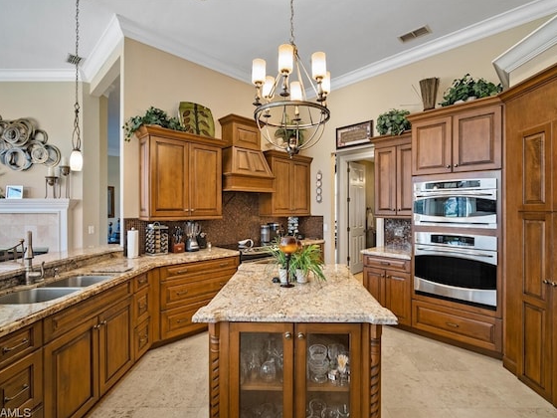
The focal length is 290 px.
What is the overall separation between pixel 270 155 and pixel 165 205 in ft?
6.27

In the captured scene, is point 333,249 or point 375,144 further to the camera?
point 333,249

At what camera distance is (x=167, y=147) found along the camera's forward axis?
11.2 feet

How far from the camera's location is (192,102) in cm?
412

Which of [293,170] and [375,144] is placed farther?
[293,170]

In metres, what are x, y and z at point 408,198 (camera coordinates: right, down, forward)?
(1.68, -0.13, 3.66)

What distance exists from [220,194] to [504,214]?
3226 millimetres

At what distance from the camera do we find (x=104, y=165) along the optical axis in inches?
196

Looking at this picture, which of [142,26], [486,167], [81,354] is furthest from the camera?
[142,26]

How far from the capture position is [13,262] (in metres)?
2.44

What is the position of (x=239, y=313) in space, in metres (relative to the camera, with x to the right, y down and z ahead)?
(-0.21, 0.56, 1.55)

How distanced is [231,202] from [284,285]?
2.66 metres

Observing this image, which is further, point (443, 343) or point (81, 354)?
point (443, 343)

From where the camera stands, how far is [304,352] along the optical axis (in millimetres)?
1575

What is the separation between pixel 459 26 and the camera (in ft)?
11.2

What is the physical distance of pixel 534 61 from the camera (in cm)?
242

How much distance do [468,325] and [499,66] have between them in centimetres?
261

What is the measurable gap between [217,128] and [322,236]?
2.55 meters

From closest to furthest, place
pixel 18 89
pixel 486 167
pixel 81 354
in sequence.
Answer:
pixel 81 354
pixel 486 167
pixel 18 89

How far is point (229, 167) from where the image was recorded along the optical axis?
4.02 meters

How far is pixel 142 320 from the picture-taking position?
288 cm

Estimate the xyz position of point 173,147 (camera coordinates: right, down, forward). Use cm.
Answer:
(-126, -74, 348)

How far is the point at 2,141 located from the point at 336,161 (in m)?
5.37
